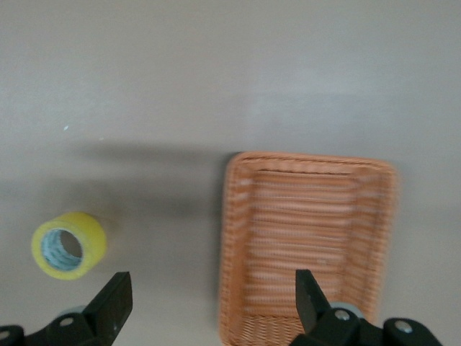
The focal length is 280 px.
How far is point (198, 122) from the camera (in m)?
0.456
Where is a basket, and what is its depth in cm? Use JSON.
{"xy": [301, 212], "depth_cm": 46.6}
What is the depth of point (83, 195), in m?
0.496
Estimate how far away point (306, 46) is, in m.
0.424
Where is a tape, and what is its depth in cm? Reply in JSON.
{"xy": [63, 262], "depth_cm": 48.2}
